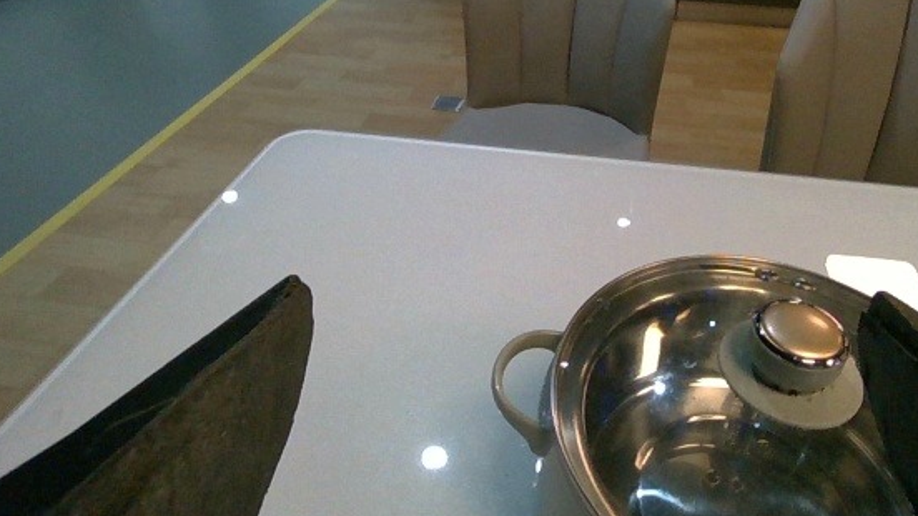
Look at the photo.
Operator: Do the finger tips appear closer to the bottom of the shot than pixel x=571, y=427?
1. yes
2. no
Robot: 2
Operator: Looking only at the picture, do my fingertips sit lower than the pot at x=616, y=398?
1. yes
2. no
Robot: 2
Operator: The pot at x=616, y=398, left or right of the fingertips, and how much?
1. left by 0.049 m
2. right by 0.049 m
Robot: 2
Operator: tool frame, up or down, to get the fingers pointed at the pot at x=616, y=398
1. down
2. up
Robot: 1
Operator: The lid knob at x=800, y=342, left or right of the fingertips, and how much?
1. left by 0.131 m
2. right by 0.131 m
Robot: 2
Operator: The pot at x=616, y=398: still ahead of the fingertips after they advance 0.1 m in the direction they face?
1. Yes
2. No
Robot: 1
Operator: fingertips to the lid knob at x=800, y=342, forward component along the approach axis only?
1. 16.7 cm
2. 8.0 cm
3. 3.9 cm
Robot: 1
